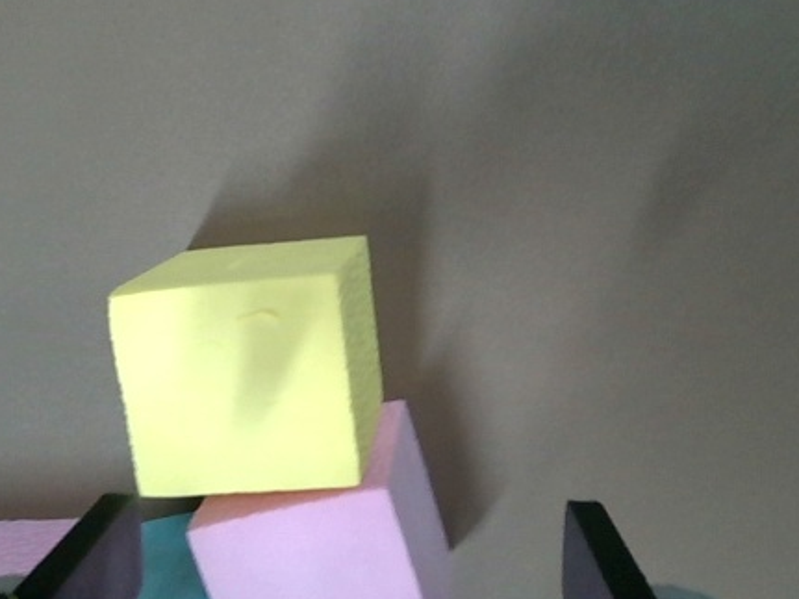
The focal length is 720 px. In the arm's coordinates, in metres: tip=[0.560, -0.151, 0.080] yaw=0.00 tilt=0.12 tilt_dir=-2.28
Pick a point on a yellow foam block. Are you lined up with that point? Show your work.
Yellow foam block: at (241, 342)
Going straight down, the gripper lands at: (372, 466)
Gap right in the image: about -0.032 m
Gap up in the image: about 0.038 m
Image right, in the arm's axes = (cos(yaw), sin(yaw)) = (cos(0.00), sin(0.00)) = (1.000, 0.000)
Image up, in the arm's axes = (-sin(yaw), cos(yaw)) = (0.000, 1.000)
Move = gap right * image right + gap up * image up = -0.032 * (1.000, 0.000) + 0.038 * (0.000, 1.000) = (-0.032, 0.038) m
Goal = tip + move = (0.560, -0.151) + (-0.032, 0.038) = (0.528, -0.113) m
Distance to move = sqrt((-0.032)^2 + 0.038^2) = 0.050 m
Lined up (within 0.02 m)? 0.050 >= 0.02, so no
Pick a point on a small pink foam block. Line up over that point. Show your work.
Small pink foam block: at (329, 583)
Going straight down, the gripper lands at: (372, 466)
Gap right in the image: about -0.012 m
Gap up in the image: about -0.032 m
Image right, in the arm's axes = (cos(yaw), sin(yaw)) = (cos(0.00), sin(0.00)) = (1.000, 0.000)
Image up, in the arm's axes = (-sin(yaw), cos(yaw)) = (0.000, 1.000)
Move = gap right * image right + gap up * image up = -0.012 * (1.000, 0.000) + (-0.032) * (0.000, 1.000) = (-0.012, -0.032) m
Goal = tip + move = (0.560, -0.151) + (-0.012, -0.032) = (0.548, -0.183) m
Distance to move = sqrt((-0.012)^2 + (-0.032)^2) = 0.034 m
Lined up already (within 0.02 m)? 0.034 >= 0.02, so no
